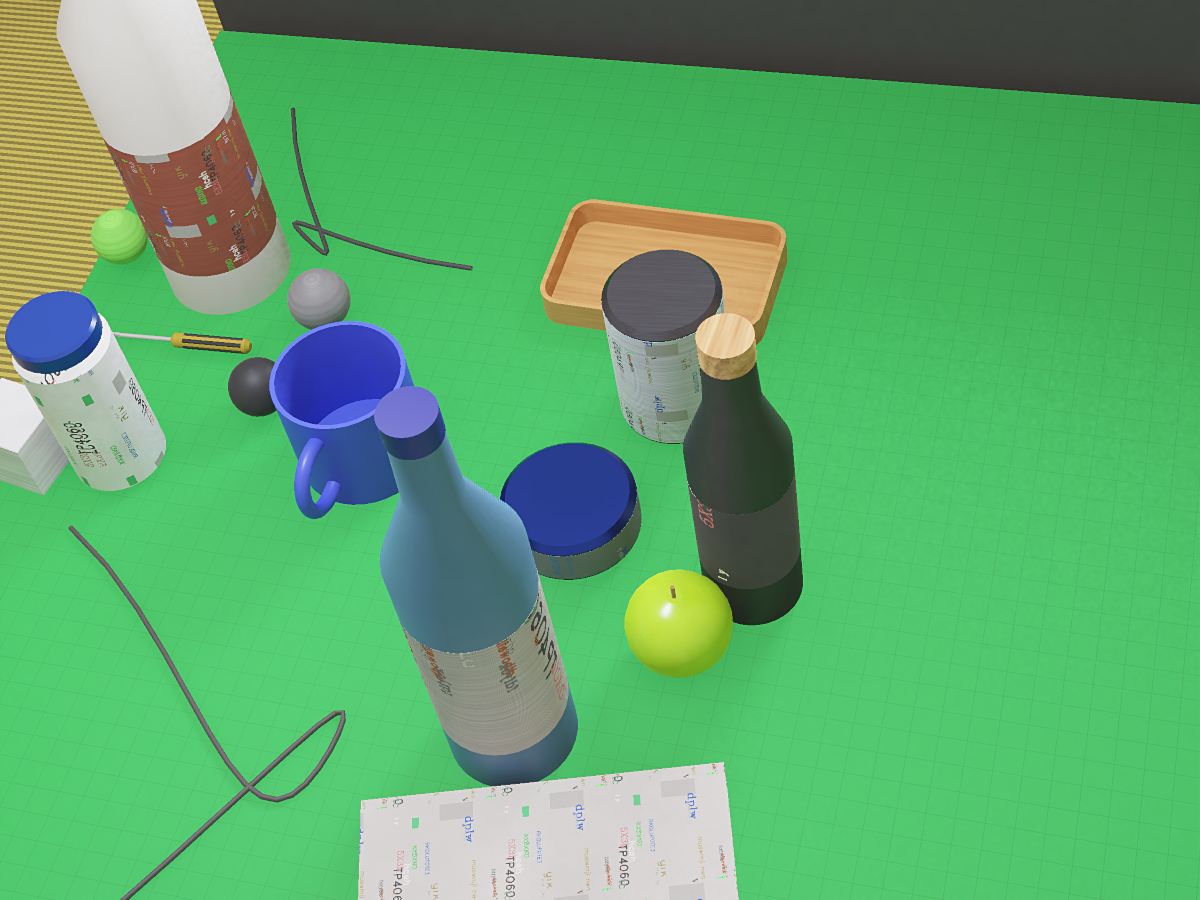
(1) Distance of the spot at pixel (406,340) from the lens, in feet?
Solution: 4.2 ft
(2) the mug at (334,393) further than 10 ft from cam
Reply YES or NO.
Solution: NO
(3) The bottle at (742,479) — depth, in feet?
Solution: 3.3 ft
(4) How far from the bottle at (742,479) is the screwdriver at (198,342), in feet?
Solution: 1.5 ft
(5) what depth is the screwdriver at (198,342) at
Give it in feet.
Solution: 4.3 ft
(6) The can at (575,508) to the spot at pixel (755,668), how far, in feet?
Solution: 0.5 ft
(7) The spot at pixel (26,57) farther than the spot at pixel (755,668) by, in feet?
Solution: 4.6 ft
